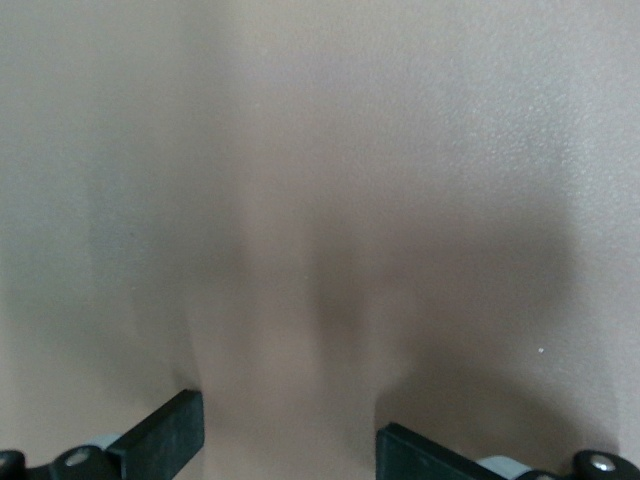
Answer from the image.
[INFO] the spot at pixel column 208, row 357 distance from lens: 14 centimetres
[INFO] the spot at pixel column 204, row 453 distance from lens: 15 centimetres
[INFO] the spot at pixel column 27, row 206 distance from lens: 16 centimetres
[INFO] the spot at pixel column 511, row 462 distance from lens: 10 centimetres
